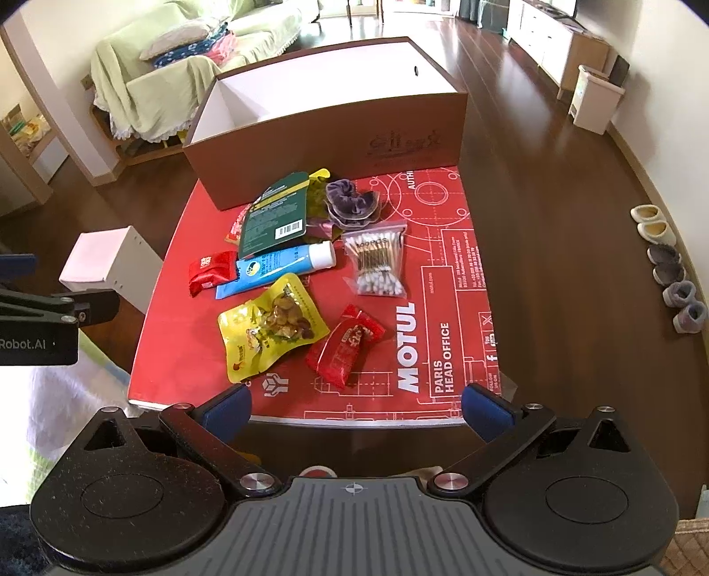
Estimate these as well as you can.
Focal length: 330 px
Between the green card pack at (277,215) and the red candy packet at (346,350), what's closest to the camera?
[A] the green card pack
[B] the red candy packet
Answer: B
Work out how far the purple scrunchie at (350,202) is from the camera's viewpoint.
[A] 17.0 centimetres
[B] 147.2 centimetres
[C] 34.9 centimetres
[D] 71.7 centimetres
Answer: C
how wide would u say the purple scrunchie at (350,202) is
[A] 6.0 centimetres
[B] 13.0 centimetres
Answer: A
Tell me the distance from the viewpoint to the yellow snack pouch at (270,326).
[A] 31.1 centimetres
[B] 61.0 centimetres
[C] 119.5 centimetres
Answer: A
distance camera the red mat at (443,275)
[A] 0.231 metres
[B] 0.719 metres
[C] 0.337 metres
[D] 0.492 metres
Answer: C
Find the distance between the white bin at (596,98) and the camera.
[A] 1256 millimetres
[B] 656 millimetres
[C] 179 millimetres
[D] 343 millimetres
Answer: A
